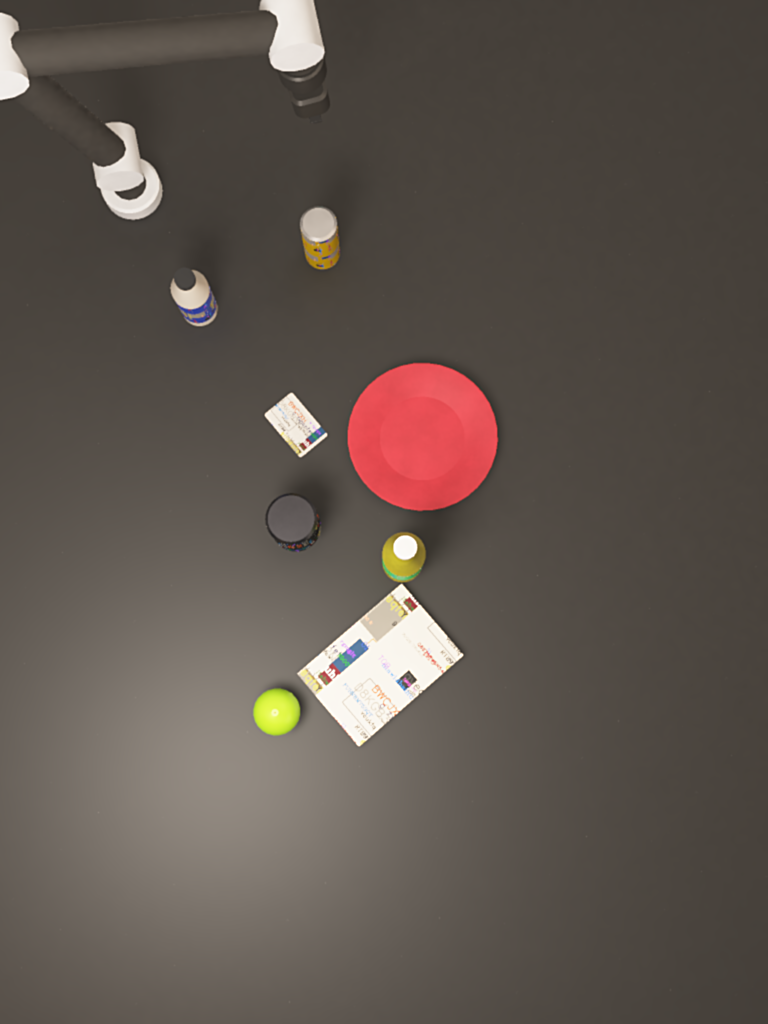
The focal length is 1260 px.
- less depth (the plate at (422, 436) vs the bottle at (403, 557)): The bottle
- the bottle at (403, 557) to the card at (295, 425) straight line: 0.36 metres
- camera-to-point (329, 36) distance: 1.98 metres
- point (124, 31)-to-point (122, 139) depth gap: 0.29 metres
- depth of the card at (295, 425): 1.90 metres
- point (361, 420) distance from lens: 1.89 metres
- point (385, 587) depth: 1.87 metres
